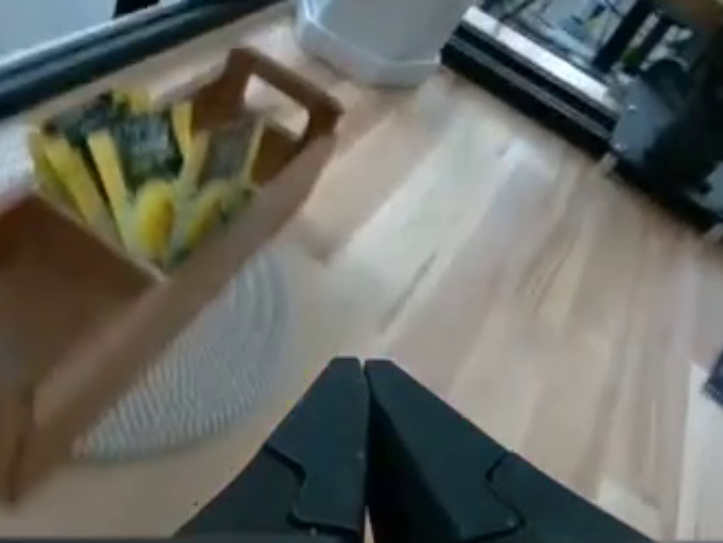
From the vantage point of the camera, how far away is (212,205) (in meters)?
0.288

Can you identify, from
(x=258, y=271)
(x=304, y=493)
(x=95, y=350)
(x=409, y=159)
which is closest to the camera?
(x=304, y=493)

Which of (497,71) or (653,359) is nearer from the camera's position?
(653,359)

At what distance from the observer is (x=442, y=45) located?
0.584 meters

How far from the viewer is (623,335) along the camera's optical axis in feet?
1.522

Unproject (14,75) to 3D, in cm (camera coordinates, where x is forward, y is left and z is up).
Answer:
(36.7, 18.6, 10.5)

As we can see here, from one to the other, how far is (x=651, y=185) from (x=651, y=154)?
0.086ft

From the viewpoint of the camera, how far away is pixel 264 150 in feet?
1.281

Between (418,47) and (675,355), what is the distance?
292mm

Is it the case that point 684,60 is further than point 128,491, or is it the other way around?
point 684,60

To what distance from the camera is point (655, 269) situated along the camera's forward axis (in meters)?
0.542

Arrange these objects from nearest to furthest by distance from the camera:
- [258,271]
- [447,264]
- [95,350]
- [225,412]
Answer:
[95,350], [225,412], [258,271], [447,264]

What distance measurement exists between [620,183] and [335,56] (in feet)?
0.872

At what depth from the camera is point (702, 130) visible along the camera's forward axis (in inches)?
23.86

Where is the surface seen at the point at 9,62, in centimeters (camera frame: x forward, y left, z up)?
(37.7, 19.4, 11.5)

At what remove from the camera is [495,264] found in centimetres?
46.1

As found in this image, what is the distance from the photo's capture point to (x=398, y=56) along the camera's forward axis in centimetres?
55.9

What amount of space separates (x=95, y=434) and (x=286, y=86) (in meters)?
0.199

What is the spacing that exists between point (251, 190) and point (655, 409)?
271 millimetres

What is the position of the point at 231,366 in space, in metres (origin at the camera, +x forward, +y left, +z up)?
(0.312, 0.058, -0.042)

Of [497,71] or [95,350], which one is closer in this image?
[95,350]

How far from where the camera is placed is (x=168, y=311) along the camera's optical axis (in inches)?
10.64
